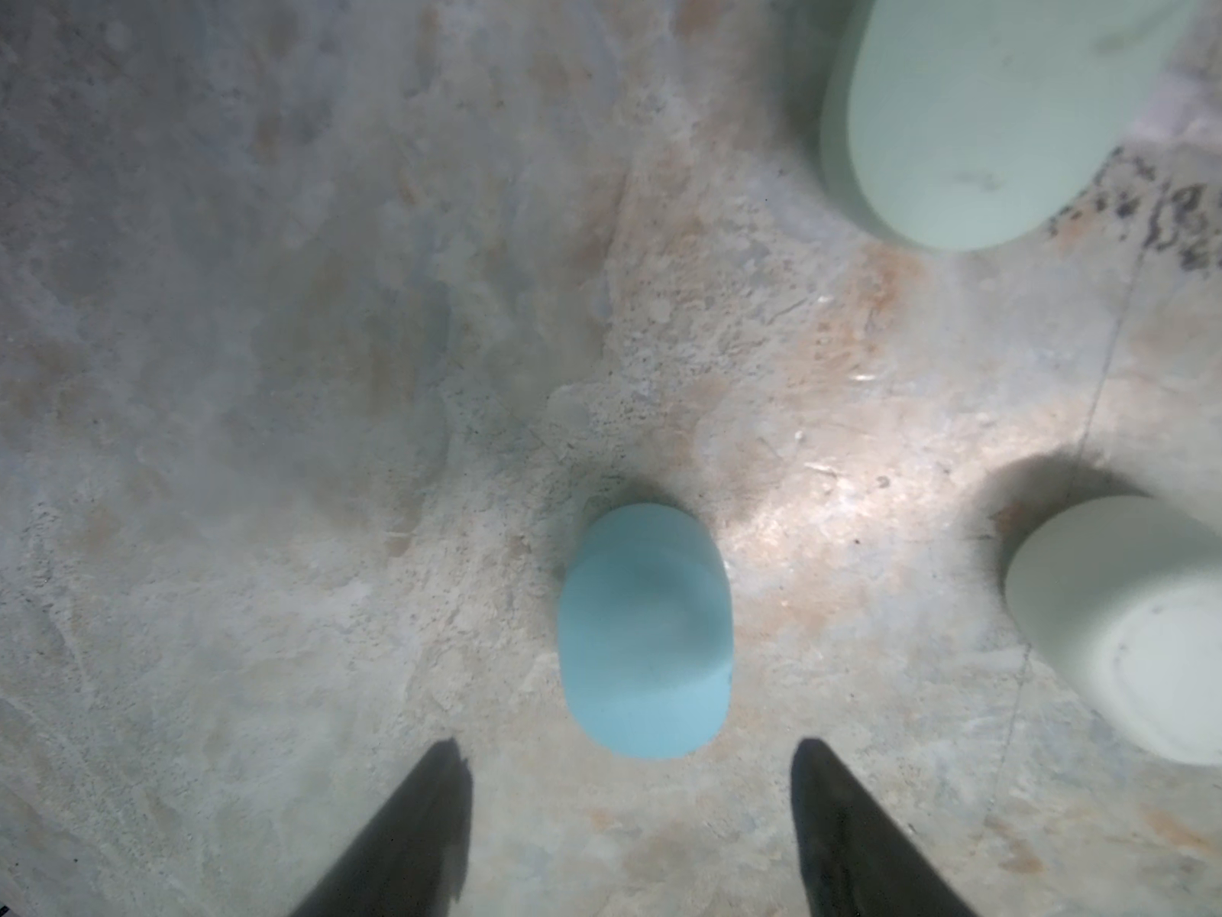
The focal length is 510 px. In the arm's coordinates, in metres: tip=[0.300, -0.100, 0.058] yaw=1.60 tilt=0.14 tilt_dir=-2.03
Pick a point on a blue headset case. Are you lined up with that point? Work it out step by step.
Blue headset case: pixel (644, 634)
Spot straight below the gripper: (639, 657)
Offset right in the picture ≈ 0.001 m
Offset up in the picture ≈ 0.006 m
Picture right, in the arm's axes = (cos(yaw), sin(yaw)) = (cos(1.60), sin(1.60)) = (-0.029, 1.000)
Picture up, in the arm's axes = (-sin(yaw), cos(yaw)) = (-1.000, -0.029)
Move = offset right × picture right + offset up × picture up = 0.001 × (-0.029, 1.000) + 0.006 × (-1.000, -0.029) = (-0.006, 0.001) m
Target = tip + move = (0.300, -0.100) + (-0.006, 0.001) = (0.294, -0.099) m
Distance to move = √((-0.006)² + 0.001²) = 0.006 m
Lined up (within 0.02 m)? 0.006 < 0.02, so yes
